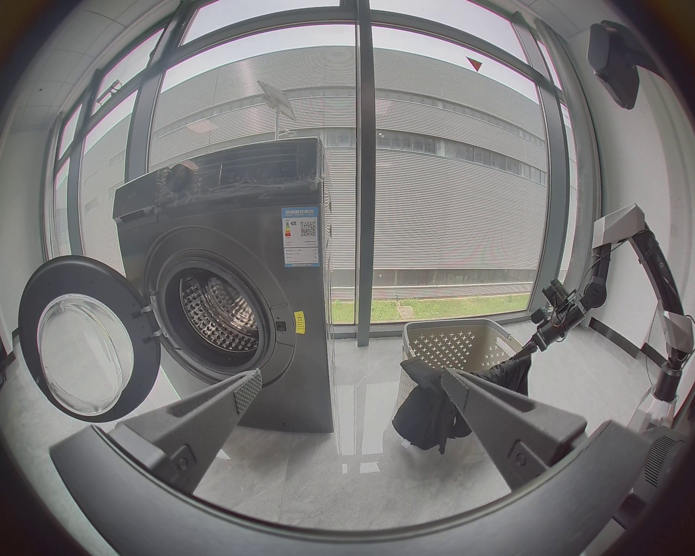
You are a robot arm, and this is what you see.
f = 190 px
From the surface at (302, 151) to the surface at (287, 356) it is 436 mm.
The range from the camera to the surface at (202, 240) is 329 mm.
Between the surface at (256, 266) and the surface at (433, 340), the one closer to the camera is the surface at (256, 266).
Between the surface at (287, 356) and the surface at (302, 151), the one more in the foreground is the surface at (302, 151).
Relative to the camera, the surface at (504, 217) sits at a depth of 944 mm.
The segment joining the surface at (234, 436) and the surface at (202, 240) has a length of 677 mm.
The estimated distance from the surface at (433, 340) to the surface at (256, 266) is 627 mm.
